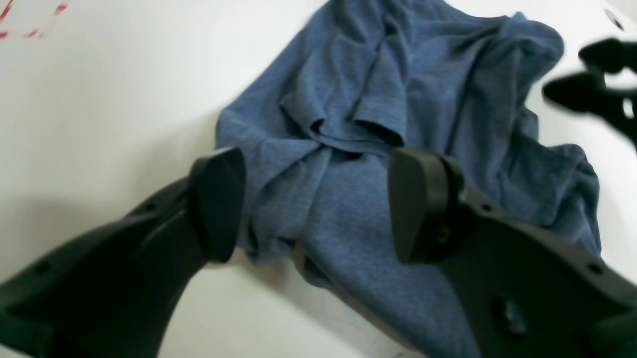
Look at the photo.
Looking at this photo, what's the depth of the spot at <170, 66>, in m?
The spot at <170, 66> has a depth from the camera of 0.245 m.
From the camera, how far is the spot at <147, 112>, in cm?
The range from the camera to the spot at <147, 112> is 22.3 cm.
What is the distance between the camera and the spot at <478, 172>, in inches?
The spot at <478, 172> is at a depth of 9.8 in.
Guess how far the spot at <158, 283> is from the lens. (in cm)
The spot at <158, 283> sits 6.9 cm from the camera.
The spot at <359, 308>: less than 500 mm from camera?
yep
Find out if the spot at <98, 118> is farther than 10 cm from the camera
yep
